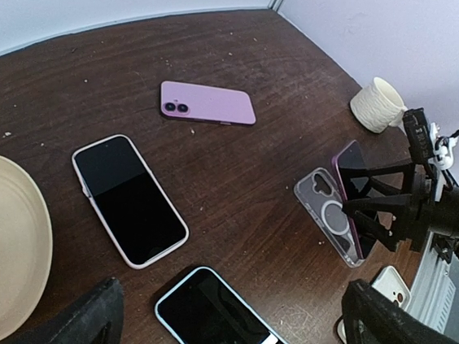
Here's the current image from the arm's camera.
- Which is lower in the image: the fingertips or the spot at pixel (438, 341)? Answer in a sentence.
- In the image, the spot at pixel (438, 341) appears lower than the fingertips.
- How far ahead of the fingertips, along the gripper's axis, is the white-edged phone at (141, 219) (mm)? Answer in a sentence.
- The approach depth from the fingertips to the white-edged phone at (141, 219) is about 154 mm.
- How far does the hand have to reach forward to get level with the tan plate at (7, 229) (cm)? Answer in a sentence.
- The remaining forward travel before the fingers are even with the tan plate at (7, 229) is 9.5 cm.
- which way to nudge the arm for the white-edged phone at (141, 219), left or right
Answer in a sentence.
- The white-edged phone at (141, 219) is positioned to the gripper's left.
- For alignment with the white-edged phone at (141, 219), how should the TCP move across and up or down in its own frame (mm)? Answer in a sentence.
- Move the gripper 96 mm to the left and 83 mm down.
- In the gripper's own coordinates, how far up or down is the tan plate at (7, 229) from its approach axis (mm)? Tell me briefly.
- The gripper should go 67 mm down.
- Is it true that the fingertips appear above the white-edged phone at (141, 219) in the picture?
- Nope.
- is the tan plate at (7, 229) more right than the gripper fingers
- nope
